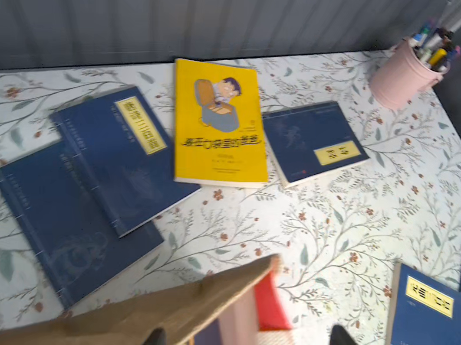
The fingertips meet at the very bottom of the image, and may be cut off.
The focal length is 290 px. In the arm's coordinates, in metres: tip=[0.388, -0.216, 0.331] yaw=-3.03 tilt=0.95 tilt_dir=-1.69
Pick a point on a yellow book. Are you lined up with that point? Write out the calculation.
Yellow book: pixel (218, 135)
Where the gripper would land if lowered straight down: (170, 329)
Gap right in the picture ≈ 0.046 m
Gap up in the picture ≈ 0.260 m
Picture right, in the arm's axes = (cos(yaw), sin(yaw)) = (cos(-3.03), sin(-3.03)) = (-0.994, -0.111)
Picture up, in the arm's axes = (-sin(yaw), cos(yaw)) = (0.111, -0.994)
Move = gap right × picture right + gap up × picture up = 0.046 × (-0.994, -0.111) + 0.260 × (0.111, -0.994) = (-0.017, -0.264) m
New position = tip + move = (0.388, -0.216) + (-0.017, -0.264) = (0.371, -0.480) m
Length of the move = √((-0.017)² + (-0.264)²) = 0.265 m
Lined up (within 0.02 m)? 0.265 ≥ 0.02, so no
